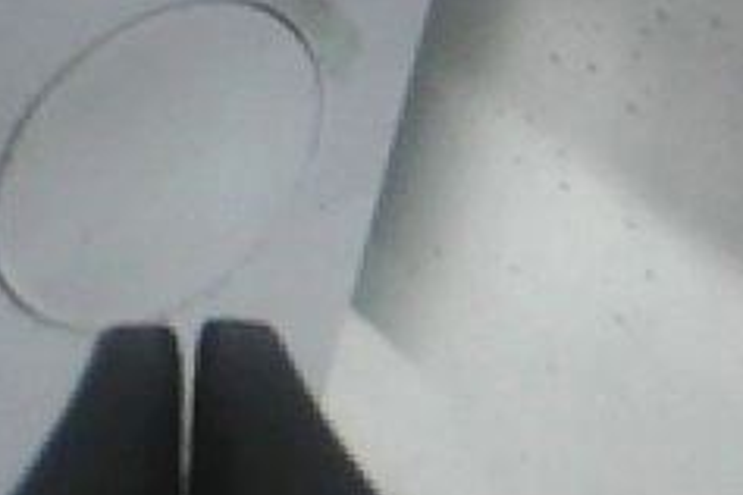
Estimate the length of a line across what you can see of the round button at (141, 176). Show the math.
Physical size ≈ 3.6 cm
Opposite edges: (18, 300), (291, 28)
Size in pixels = √((291 - 18)² + (300 - 28)²) = 385 px
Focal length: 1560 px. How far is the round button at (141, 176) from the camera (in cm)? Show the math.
Depth = focal length × physical size / size in pixels = 1560 × 3.6 / 385 = 14.6 cm
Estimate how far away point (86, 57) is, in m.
0.134
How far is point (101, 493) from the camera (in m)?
0.090
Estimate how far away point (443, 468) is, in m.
0.186
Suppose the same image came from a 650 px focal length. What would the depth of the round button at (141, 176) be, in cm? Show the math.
Depth = focal length × physical size / size in pixels = 650 × 3.6 / 385 = 6.1 cm
